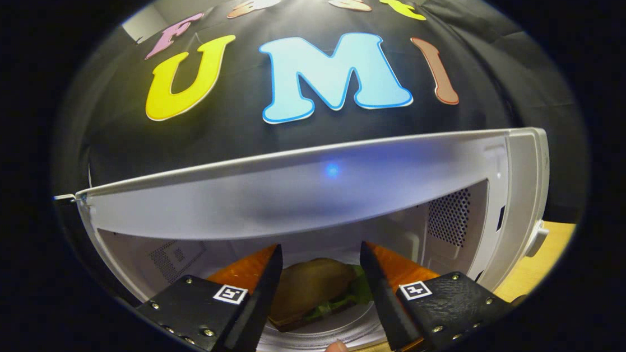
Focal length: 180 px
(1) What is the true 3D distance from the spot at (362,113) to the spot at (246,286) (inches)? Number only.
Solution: 15.5
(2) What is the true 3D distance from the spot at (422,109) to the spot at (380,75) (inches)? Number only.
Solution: 5.7
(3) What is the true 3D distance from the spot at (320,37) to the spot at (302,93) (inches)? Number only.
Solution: 9.1
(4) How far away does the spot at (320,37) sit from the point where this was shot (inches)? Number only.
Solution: 14.3
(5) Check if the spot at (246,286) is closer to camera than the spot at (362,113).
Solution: yes
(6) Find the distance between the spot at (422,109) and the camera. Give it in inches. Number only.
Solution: 14.9
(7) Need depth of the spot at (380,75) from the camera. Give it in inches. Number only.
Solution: 14.2
